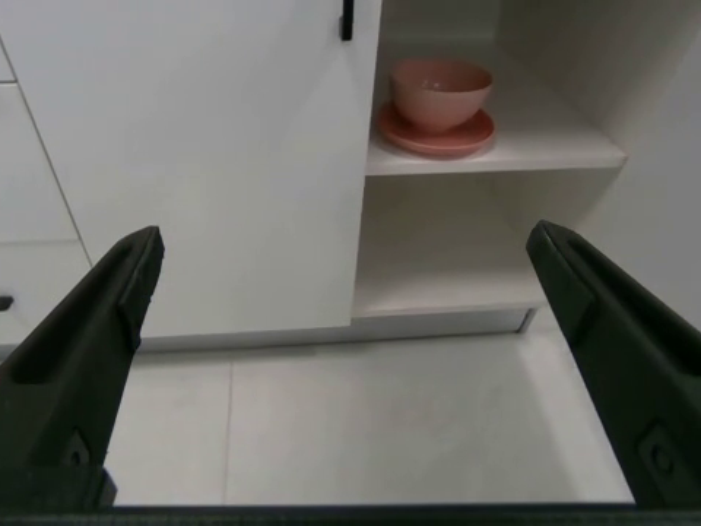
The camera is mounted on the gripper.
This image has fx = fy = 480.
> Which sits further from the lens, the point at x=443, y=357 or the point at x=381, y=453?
The point at x=443, y=357.
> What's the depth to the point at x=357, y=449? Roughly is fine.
~0.78 metres.
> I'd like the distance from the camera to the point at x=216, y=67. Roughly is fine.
~0.52 metres.
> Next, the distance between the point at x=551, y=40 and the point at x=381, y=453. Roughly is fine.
~0.75 metres.
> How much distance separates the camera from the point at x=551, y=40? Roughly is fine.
~0.86 metres.
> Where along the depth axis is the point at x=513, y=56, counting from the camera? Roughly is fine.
~0.97 metres.
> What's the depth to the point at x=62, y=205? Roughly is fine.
~0.60 metres.
